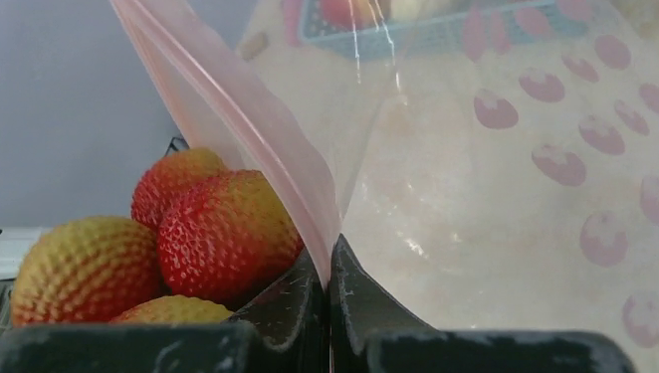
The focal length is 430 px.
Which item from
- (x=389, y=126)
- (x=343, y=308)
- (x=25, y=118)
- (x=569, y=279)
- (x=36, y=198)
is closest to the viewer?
(x=343, y=308)

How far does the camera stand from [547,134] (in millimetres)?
380

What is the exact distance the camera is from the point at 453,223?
0.43m

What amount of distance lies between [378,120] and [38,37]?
48.1 cm

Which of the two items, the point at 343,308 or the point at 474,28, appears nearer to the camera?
the point at 343,308

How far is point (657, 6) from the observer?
33.9 centimetres

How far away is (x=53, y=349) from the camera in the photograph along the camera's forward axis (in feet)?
0.11

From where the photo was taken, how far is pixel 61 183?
0.71m

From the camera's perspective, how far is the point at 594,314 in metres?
0.34

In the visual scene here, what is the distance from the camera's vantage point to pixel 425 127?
1.517 feet

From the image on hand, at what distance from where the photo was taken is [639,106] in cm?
33.7

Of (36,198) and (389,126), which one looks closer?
(389,126)

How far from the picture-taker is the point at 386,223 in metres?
0.48

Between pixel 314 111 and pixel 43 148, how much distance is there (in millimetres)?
432

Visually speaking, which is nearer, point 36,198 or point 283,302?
point 283,302

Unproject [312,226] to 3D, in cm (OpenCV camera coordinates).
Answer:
(-0.5, 1.1, 12.3)

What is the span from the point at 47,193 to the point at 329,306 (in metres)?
0.77

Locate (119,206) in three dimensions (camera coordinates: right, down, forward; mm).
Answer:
(-383, 36, 795)

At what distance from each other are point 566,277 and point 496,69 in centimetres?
20.4

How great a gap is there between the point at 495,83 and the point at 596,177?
0.13 meters

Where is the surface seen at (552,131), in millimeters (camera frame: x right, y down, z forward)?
(200, -49, 378)

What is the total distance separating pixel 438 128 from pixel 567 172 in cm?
13.5

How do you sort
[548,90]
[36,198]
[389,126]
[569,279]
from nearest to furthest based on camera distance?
[569,279] → [548,90] → [389,126] → [36,198]
